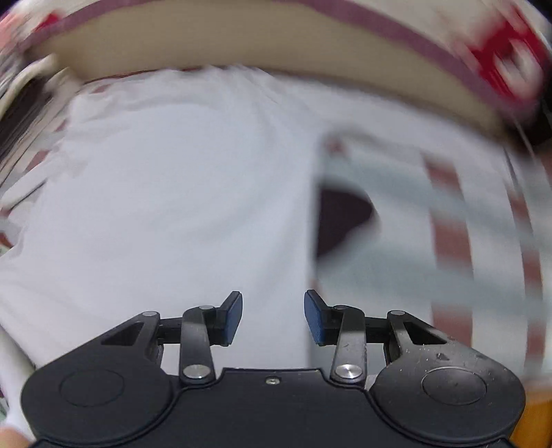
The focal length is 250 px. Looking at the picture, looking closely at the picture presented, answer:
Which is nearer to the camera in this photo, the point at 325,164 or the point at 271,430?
the point at 271,430

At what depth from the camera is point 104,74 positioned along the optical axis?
0.53 metres

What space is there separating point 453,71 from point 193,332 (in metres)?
0.64

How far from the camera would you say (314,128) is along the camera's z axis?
0.37 metres

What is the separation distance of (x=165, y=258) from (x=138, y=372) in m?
0.24

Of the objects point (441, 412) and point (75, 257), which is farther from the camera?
point (75, 257)

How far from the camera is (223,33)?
42.0 cm

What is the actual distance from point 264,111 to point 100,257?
0.34 meters

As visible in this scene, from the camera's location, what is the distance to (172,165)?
34.0 cm

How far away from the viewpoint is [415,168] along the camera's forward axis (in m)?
0.34

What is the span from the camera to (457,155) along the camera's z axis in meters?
0.36

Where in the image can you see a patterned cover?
(500, 62)

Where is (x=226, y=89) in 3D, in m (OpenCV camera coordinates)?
(-0.083, -0.286, 0.426)

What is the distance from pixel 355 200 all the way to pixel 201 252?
199 millimetres

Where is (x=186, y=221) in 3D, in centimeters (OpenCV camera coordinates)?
(-10.0, -2.2, 29.8)

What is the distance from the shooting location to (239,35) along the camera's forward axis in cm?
41.9

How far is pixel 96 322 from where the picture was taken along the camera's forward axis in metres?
0.24

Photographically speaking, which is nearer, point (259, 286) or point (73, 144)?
point (259, 286)
